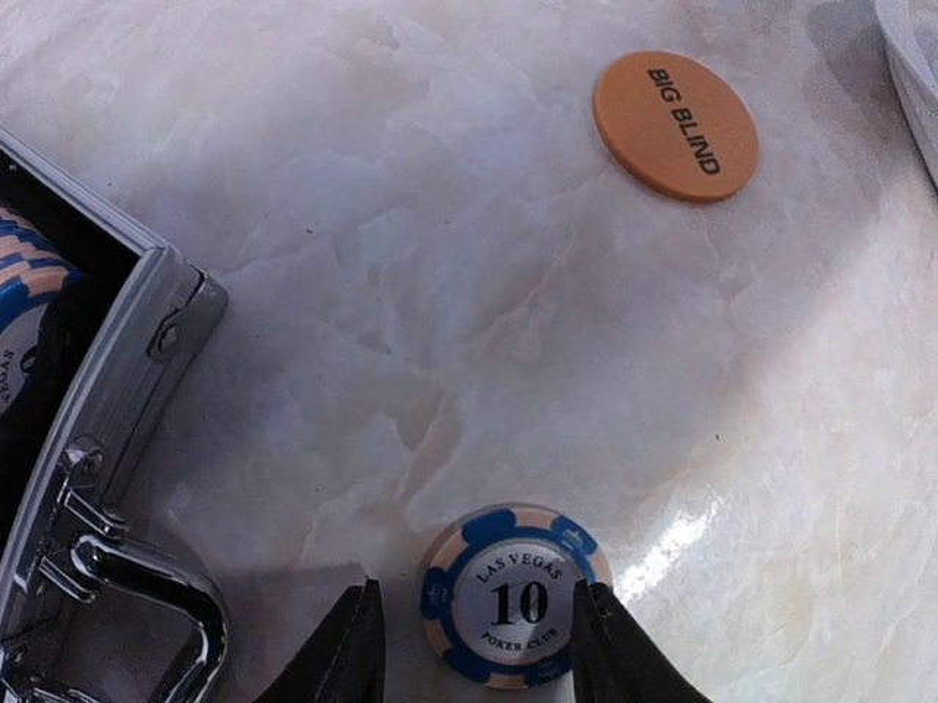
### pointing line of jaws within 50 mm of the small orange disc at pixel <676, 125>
No.

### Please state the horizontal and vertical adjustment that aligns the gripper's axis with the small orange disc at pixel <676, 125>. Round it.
Right: 0.05 m, up: 0.09 m.

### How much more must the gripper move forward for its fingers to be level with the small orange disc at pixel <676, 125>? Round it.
0.07 m.

